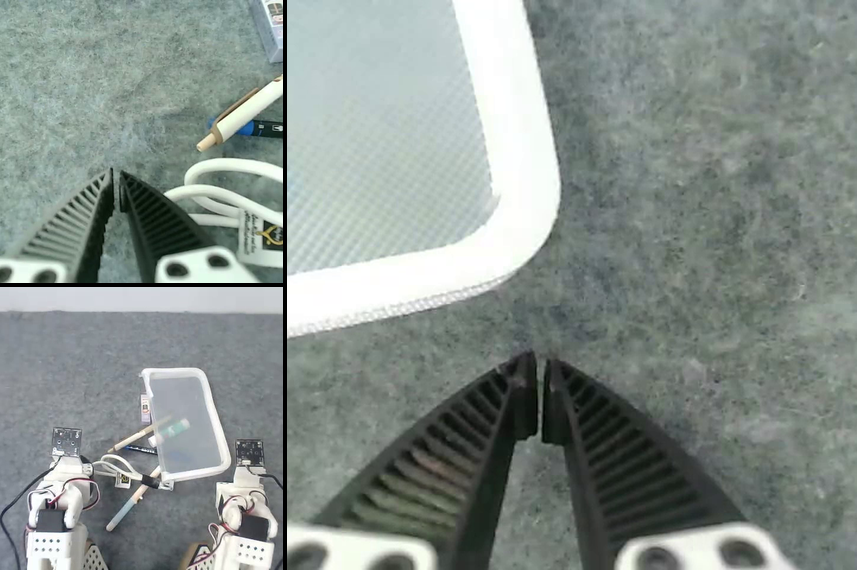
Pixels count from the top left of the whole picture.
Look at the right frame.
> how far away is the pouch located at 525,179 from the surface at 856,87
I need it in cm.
9.9
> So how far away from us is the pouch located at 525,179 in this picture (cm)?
13.4
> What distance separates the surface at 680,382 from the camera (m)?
0.140
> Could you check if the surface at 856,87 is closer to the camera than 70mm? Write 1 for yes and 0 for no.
0
